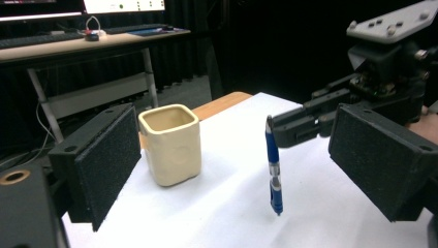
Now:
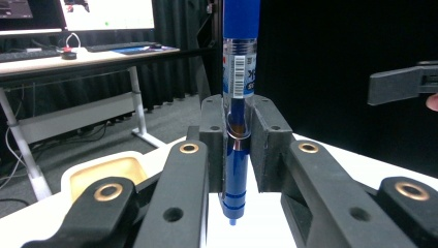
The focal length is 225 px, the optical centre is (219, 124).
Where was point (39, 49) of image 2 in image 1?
[62, 31]
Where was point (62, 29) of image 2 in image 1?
[82, 12]
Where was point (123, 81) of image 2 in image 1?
[135, 62]
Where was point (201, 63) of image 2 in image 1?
[211, 44]
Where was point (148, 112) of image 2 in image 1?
[158, 91]
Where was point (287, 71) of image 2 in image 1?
[291, 52]
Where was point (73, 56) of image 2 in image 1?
[96, 38]
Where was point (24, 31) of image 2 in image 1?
[49, 15]
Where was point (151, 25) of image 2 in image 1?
[162, 7]
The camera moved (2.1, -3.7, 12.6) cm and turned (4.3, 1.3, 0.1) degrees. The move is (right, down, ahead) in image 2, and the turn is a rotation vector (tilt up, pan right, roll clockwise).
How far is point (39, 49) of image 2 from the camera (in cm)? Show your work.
In image 1: (62, 31)
Lens distortion: small
Without the rotation = (62, 31) rotated by (-4.3, -1.3, -0.1) degrees = (59, 49)
Disparity in x = 59 − 39 = 20 px
Pixels from centre = 59 − 219 = -160 px
Depth = (focal length × move right − pixels from centre × move ahead) ÷ disparity = (225 × 2.1 − (-160) × 12.6) ÷ 20 = (472.5 − (-2016)) ÷ 20 = 2488.5 ÷ 20 = 124.4 cm
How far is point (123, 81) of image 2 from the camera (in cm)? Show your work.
In image 1: (135, 62)
Lens distortion: small
Without the rotation = (135, 62) rotated by (-4.3, -1.3, -0.1) degrees = (131, 80)
Disparity in x = 131 − 123 = 8 px, too small to triangulate
Depth ≈ 201.5 cm
